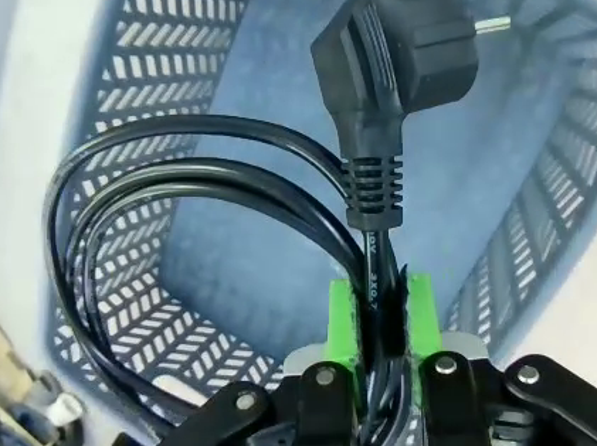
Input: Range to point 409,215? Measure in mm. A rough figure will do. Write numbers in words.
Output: three hundred twelve millimetres
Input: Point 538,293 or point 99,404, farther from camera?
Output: point 99,404
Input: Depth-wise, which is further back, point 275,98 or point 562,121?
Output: point 275,98
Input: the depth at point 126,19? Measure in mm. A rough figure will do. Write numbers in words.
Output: two hundred twenty millimetres
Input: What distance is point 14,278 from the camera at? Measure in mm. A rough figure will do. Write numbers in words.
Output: one thousand nine hundred fifty-seven millimetres
